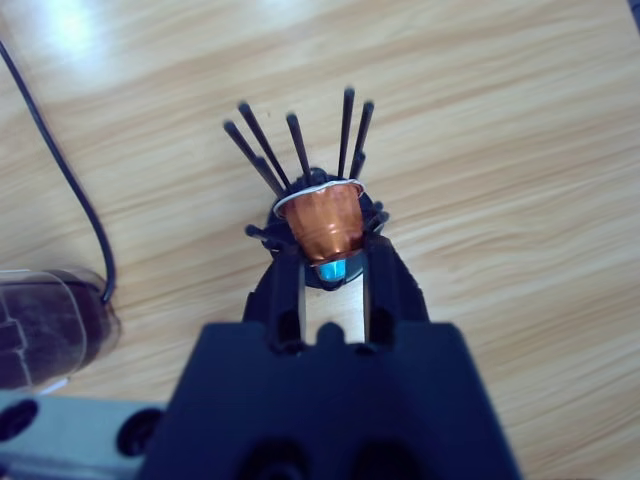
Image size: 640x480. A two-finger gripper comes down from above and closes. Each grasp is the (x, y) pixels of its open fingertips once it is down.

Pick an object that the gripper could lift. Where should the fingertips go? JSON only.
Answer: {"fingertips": [[281, 147], [314, 137]]}

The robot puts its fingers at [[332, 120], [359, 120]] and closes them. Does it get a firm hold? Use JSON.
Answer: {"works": true}

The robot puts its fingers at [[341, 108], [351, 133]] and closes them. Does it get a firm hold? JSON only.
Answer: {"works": false, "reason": "too_narrow"}

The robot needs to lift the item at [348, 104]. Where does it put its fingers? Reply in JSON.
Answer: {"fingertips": [[328, 122], [362, 127]]}

